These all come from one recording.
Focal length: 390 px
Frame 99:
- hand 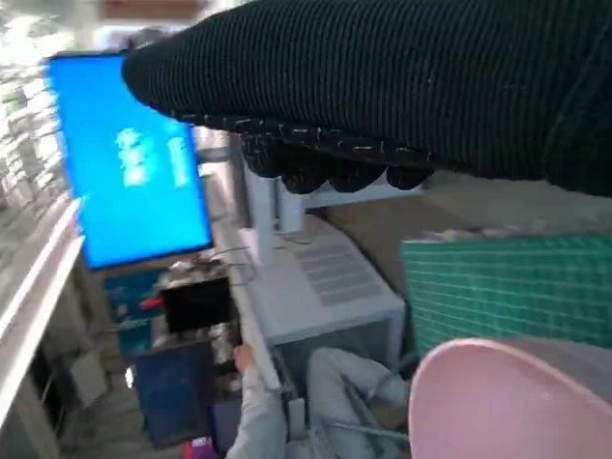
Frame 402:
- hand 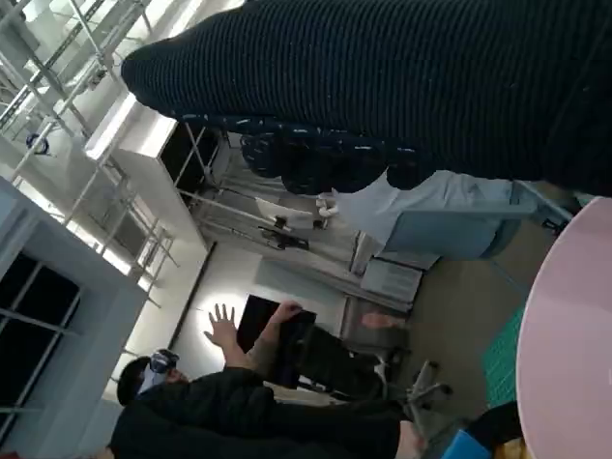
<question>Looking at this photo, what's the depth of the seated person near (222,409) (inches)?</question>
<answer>32.4 inches</answer>
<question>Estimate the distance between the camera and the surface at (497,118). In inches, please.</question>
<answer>3.1 inches</answer>
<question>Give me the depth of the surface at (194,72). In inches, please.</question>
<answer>3.9 inches</answer>
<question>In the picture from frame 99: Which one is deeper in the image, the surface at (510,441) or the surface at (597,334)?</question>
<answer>the surface at (597,334)</answer>
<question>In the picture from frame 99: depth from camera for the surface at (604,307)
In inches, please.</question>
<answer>9.9 inches</answer>
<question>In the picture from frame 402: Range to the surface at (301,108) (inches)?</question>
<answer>3.7 inches</answer>
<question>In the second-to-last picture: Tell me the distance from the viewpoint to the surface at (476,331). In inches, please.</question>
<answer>14.6 inches</answer>
